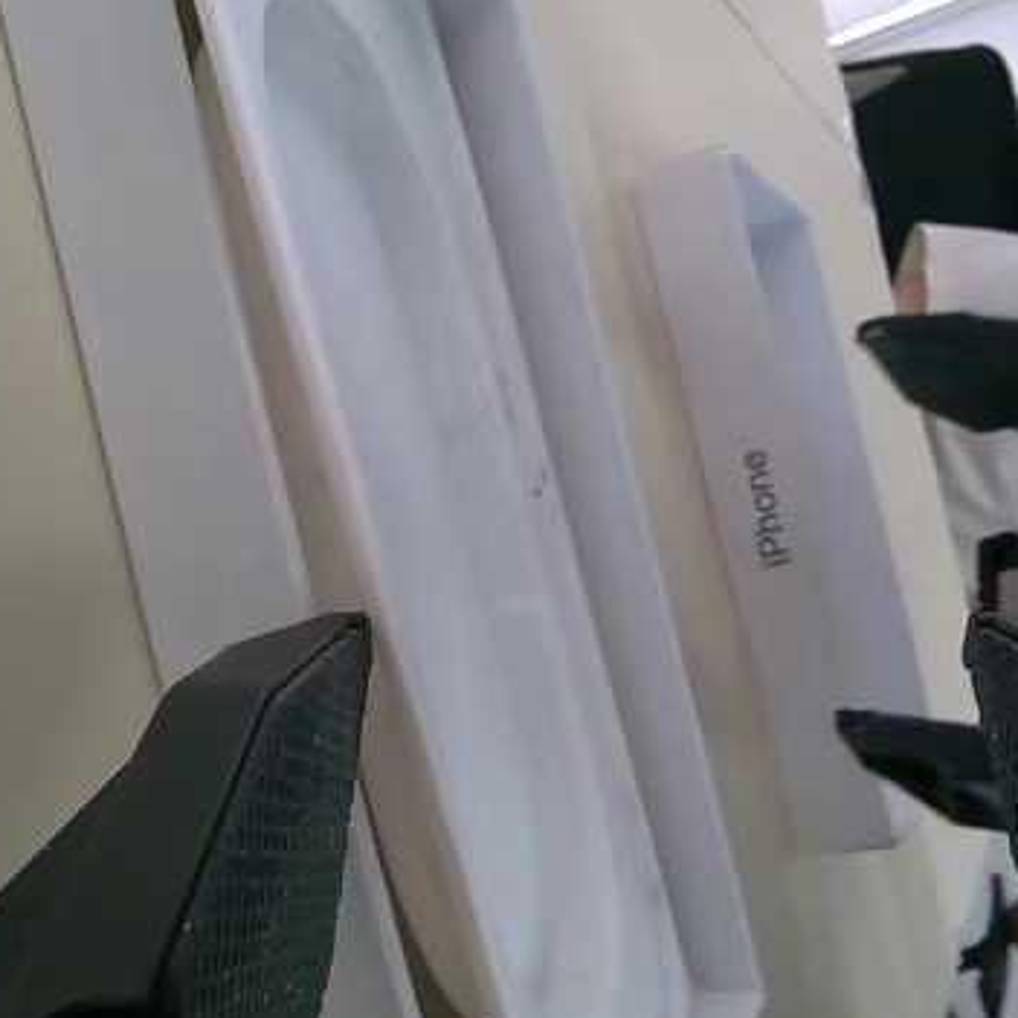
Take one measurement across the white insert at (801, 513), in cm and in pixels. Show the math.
True size ≈ 20.3 cm
Opposite edges: (716, 153), (880, 844)
Apparent size = √((880 − 716)² + (844 − 153)²) = 710 px
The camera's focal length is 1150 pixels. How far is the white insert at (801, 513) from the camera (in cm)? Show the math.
Distance = focal length × true size ÷ apparent size = 1150 × 20.3 ÷ 710 = 32.9 cm
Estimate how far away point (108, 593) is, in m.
0.117
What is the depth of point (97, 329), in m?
0.120
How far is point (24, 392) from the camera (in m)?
0.115
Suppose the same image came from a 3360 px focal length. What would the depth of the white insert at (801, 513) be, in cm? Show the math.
Distance = focal length × true size ÷ apparent size = 3360 × 20.3 ÷ 710 = 96.1 cm
